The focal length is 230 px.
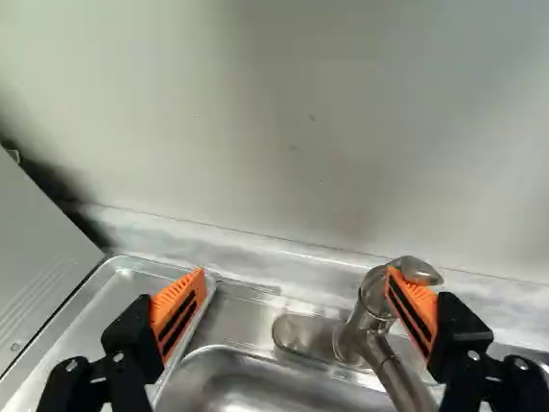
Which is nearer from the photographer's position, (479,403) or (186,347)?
(479,403)

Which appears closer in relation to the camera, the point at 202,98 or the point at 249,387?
the point at 202,98

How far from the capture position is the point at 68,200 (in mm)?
493

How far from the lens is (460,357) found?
0.09 meters

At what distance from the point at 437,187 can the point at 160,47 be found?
319 millimetres

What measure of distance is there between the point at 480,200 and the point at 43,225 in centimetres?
58.6

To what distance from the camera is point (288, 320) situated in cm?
37.0

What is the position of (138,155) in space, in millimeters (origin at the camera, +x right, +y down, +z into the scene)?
(-190, -70, 344)

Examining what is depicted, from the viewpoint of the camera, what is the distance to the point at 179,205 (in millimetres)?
398

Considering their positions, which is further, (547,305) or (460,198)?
(547,305)

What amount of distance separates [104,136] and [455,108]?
0.42 metres

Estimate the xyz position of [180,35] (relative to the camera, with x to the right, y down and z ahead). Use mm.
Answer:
(-84, -155, 224)

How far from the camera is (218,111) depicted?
0.866ft

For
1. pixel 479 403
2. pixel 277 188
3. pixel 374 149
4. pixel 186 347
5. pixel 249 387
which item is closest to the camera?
pixel 479 403

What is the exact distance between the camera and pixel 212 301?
1.344ft

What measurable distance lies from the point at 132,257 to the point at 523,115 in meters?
0.59

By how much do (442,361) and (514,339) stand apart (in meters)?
0.40

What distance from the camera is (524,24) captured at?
146 millimetres

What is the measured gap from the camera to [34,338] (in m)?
0.36

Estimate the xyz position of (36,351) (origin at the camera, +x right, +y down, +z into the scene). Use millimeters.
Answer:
(-364, 223, 354)

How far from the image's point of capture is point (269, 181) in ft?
1.01

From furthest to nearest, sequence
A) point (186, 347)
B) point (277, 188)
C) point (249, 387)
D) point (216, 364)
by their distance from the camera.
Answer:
point (249, 387), point (216, 364), point (186, 347), point (277, 188)

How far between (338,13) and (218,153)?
0.19m
